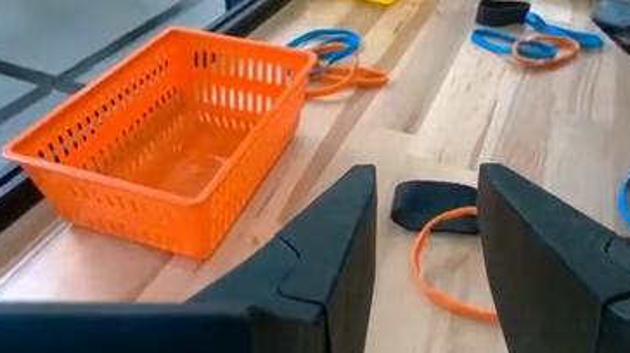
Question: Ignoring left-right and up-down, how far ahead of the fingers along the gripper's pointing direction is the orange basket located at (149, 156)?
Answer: Around 8.9 in forward.

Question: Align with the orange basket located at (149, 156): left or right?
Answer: Left, I think.

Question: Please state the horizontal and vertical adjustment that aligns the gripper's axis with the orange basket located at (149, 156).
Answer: Shift 6.3 in left and 4.1 in down.

